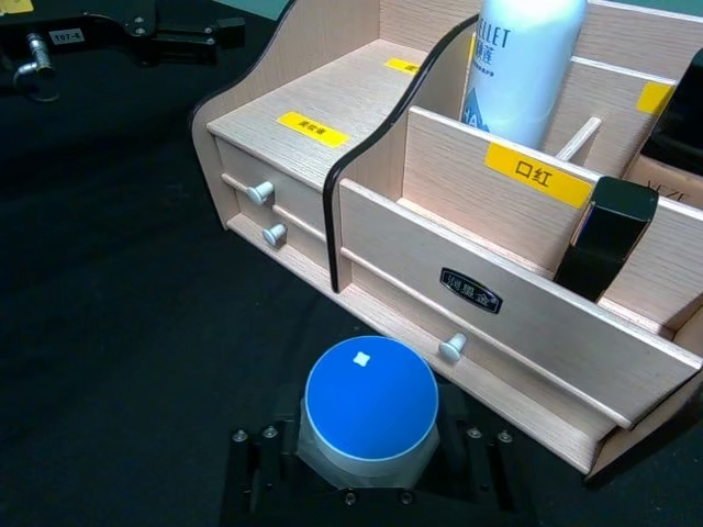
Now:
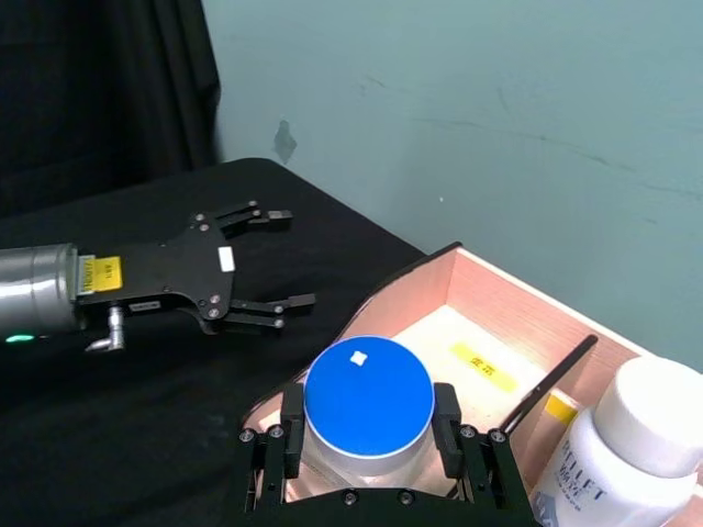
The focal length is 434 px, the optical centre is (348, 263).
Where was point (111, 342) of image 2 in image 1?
[37, 64]
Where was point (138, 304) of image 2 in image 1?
[59, 32]
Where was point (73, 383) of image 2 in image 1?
[23, 183]
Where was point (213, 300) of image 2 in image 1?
[137, 20]
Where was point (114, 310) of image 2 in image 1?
[34, 37]
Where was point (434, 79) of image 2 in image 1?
out of view
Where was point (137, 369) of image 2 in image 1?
[88, 165]
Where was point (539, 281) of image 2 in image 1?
hidden
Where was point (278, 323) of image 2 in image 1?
[209, 41]
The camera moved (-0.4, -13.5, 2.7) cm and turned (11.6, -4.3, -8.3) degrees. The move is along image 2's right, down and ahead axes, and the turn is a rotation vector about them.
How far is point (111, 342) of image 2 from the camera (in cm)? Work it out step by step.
Match in image 1: (37, 64)
Lens distortion: small
Corrected for the turn = (37, 64) rotated by (-11.6, 4.3, 8.3) degrees = (126, 134)
Shift in y = 134 - 342 = -208 px
Pixels from centre = 134 - 263 = -129 px
Depth = (focal length × move down - pixels from centre × move ahead) / shift = (434 × (-13.5) - (-129) × 2.7) / (-208) = (-5859 - (-348.3)) / (-208) = -5510.7 / (-208) = 26.5 cm
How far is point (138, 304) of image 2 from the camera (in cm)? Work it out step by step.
Match in image 1: (59, 32)
Lens distortion: small
Corrected for the turn = (59, 32) rotated by (-11.6, 4.3, 8.3) degrees = (151, 110)
Shift in y = 110 - 304 = -194 px
Pixels from centre = 110 - 263 = -153 px
Depth = (focal length × move down - pixels from centre × move ahead) / shift = (434 × (-13.5) - (-153) × 2.7) / (-194) = (-5859 - (-413.1)) / (-194) = -5445.9 / (-194) = 28.1 cm
